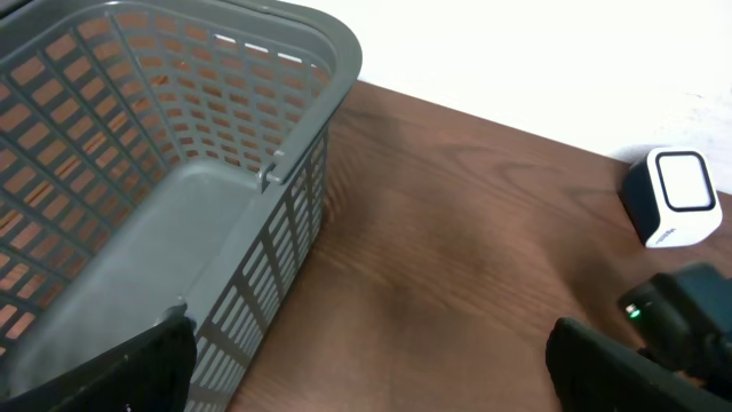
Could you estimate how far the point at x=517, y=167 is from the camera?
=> 59.5 cm
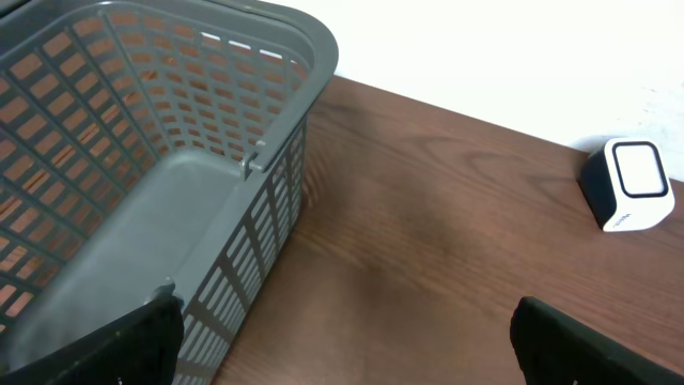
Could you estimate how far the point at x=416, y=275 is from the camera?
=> 47.9 cm
